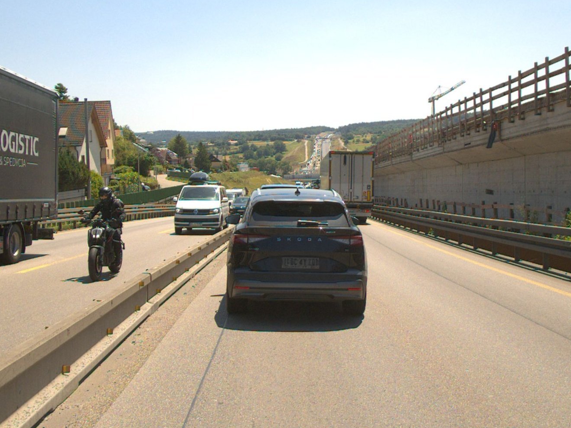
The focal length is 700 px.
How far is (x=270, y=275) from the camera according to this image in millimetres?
8196

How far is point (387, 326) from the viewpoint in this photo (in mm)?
8365

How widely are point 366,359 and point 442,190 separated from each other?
38.4 metres

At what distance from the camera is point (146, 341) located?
7.43 meters

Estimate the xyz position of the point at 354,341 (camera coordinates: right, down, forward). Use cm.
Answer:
(74, 130, 751)

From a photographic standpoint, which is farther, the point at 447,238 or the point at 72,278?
the point at 447,238

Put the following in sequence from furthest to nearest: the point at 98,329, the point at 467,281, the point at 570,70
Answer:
1. the point at 570,70
2. the point at 467,281
3. the point at 98,329

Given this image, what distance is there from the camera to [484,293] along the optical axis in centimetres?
1155

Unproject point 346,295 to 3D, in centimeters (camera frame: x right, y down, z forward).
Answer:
(71, 91, 825)

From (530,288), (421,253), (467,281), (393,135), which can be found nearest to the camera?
(530,288)

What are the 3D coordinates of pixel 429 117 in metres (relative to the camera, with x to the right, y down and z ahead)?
(8.50, -5.43, 41.26)

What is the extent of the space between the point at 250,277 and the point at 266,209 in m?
0.84

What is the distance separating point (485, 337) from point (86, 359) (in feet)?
14.1

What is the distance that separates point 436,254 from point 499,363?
1292 centimetres

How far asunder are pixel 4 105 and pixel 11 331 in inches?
306

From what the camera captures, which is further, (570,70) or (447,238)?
(447,238)

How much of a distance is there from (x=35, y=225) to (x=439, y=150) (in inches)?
1031

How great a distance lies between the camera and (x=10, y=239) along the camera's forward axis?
15062 mm

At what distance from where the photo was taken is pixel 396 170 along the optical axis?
61.4 metres

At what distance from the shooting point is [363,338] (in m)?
7.60

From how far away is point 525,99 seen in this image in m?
25.3

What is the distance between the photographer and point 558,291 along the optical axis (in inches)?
463
